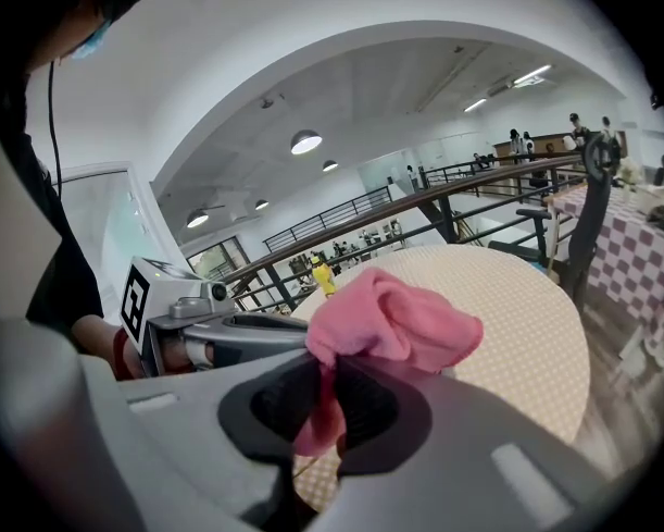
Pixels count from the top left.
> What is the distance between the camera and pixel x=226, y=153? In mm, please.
Approximately 3172 millimeters.
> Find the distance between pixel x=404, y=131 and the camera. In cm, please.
That's 464.5 centimeters.
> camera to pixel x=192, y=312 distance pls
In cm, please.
10.9 centimeters or so.
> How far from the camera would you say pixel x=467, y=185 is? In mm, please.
That's 789 millimeters.
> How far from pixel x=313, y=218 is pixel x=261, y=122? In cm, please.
Around 398.4 centimeters, point to point.
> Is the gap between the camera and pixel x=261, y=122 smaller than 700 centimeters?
Yep
